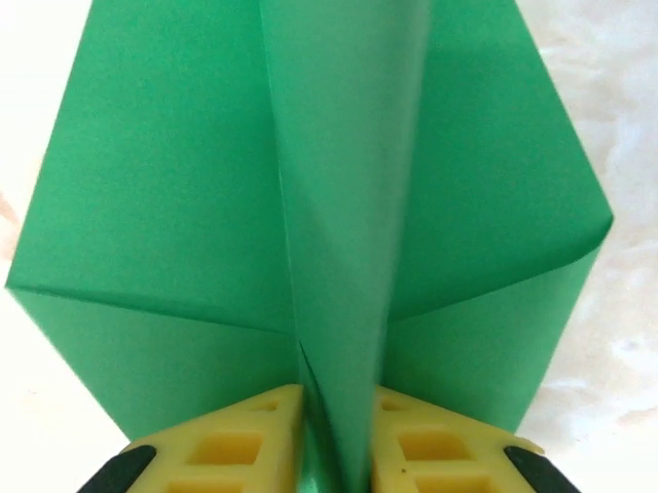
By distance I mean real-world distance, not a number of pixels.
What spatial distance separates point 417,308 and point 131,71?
0.256ft

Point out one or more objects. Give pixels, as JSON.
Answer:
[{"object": "paper plane", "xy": [340, 186]}]

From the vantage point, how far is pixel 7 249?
0.090 metres

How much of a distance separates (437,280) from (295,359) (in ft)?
0.119

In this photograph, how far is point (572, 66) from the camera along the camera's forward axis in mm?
85

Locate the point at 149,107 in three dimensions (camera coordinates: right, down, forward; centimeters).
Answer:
(-3.7, -3.0, 8.4)

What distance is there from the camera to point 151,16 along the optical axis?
82 millimetres

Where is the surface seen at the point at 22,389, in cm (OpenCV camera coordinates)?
(-7.3, 3.3, 9.5)

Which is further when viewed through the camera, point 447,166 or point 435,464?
point 447,166

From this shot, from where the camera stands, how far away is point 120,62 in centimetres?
8.3

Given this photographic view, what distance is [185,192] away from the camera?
0.086 m

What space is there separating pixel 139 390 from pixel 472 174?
0.290 feet

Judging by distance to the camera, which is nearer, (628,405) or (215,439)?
(215,439)

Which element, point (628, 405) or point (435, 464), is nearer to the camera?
point (435, 464)

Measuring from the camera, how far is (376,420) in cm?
7.2

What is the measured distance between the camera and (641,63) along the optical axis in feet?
0.279

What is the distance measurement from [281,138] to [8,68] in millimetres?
60

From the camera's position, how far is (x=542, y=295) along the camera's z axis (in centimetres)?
9.0
